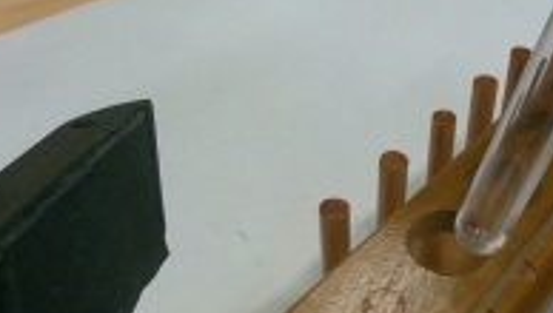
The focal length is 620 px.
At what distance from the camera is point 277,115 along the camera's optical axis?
1.142 feet

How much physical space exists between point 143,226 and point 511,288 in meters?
0.19

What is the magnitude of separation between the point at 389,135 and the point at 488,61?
101 millimetres

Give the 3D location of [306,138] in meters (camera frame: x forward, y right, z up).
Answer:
(0.332, 0.017, 0.010)

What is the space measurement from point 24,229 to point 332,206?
0.449 ft

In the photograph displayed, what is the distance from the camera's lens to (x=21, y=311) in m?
0.07

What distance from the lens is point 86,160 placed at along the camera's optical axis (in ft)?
0.26

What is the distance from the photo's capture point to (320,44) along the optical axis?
40.1 cm

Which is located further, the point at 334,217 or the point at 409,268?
the point at 334,217

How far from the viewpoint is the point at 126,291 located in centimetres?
8.6

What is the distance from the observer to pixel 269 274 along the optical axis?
268mm

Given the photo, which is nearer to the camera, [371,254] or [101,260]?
[101,260]

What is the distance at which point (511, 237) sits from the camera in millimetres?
163

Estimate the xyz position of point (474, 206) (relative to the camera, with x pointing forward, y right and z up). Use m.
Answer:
(0.148, 0.049, -0.012)

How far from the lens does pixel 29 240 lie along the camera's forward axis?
6.8 cm

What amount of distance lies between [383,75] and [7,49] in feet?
0.77
